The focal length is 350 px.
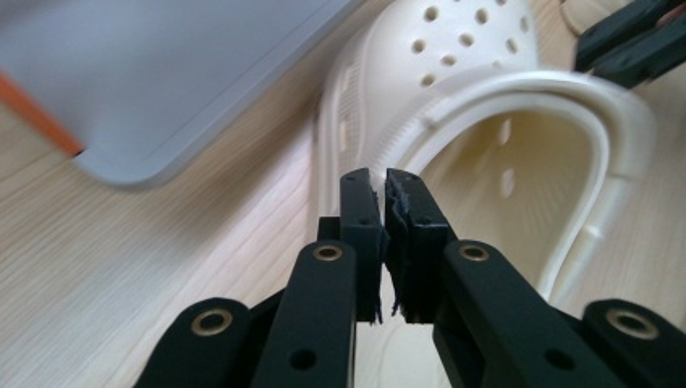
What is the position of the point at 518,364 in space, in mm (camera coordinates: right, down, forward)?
(24, 23, 47)

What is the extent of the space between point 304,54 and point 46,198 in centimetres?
15.4

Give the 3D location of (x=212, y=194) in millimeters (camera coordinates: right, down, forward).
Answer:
(-64, 1, 174)

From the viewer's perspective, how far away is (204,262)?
0.531 feet

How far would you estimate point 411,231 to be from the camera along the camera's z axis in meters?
0.081

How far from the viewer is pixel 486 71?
0.455 feet

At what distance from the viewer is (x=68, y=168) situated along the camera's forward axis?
0.531 feet

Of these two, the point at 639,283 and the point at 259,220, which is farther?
the point at 639,283

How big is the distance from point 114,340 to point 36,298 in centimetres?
3.6

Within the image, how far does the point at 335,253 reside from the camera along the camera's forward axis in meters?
0.075

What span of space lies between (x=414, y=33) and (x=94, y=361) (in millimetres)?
195

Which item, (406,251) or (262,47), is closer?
(406,251)

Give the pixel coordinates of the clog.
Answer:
(476, 71)

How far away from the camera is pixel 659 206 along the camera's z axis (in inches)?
9.73

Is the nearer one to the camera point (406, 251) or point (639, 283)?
point (406, 251)

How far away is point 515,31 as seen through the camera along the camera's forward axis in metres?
0.170

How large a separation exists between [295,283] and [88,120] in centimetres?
15.6

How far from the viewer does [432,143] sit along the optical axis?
125 mm
